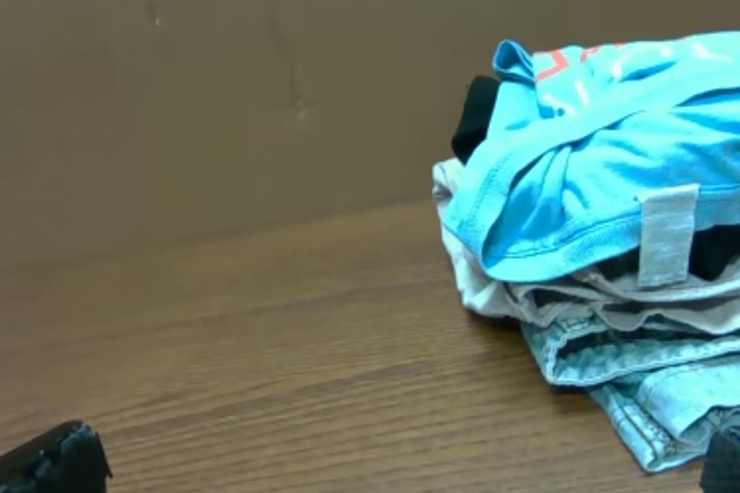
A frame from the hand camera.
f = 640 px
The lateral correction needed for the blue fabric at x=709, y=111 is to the right.
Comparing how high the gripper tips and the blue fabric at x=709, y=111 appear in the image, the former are lower.
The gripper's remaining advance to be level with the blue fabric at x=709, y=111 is 229 millimetres.
